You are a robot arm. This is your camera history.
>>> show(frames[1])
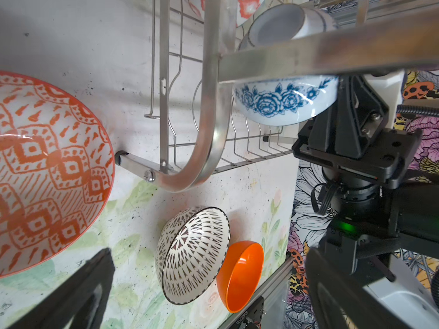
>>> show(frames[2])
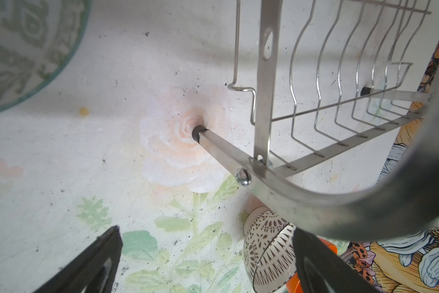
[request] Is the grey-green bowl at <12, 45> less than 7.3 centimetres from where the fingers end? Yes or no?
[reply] no
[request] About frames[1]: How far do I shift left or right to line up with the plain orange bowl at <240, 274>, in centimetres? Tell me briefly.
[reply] Should be 6.1 centimetres to the right.
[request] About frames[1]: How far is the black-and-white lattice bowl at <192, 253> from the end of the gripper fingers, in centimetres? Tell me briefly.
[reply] 21.8 centimetres in a straight line.
